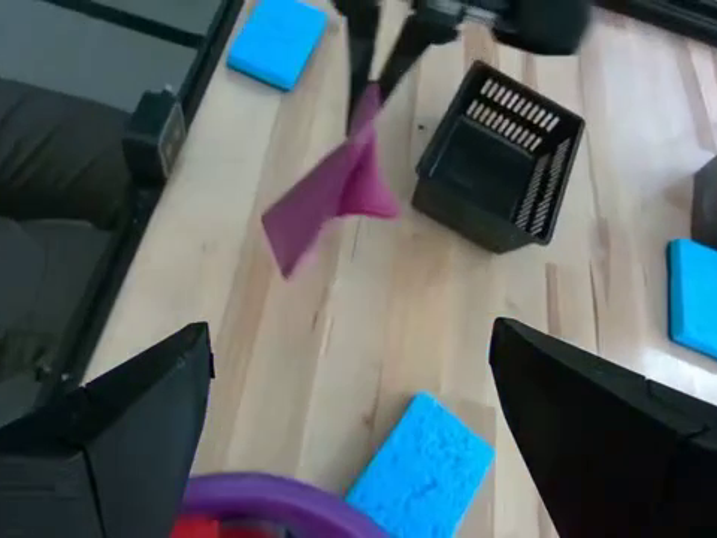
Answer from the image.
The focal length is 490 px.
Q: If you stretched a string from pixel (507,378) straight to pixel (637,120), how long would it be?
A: Around 57 centimeters.
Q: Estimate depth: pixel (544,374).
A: 9 centimeters or so.
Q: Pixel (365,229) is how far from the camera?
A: 39 centimeters from the camera.
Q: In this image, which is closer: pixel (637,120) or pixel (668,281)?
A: Pixel (668,281) is nearer.
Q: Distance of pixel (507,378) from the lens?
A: About 10 centimeters from the camera.
